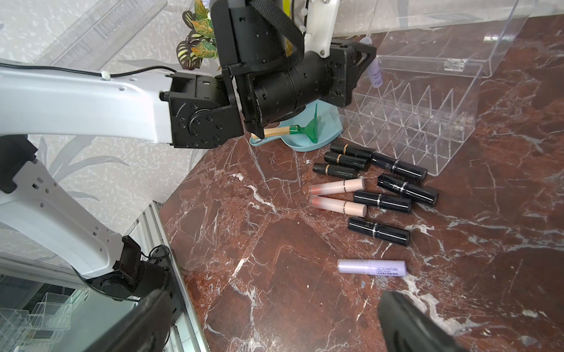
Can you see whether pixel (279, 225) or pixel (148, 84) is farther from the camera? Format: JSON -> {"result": "pixel (279, 225)"}
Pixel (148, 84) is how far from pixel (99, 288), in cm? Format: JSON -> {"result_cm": 35.3}
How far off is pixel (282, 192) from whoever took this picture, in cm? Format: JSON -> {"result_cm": 44.6}
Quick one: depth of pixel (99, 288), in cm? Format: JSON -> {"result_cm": 36.6}
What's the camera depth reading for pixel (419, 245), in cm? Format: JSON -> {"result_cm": 28.6}
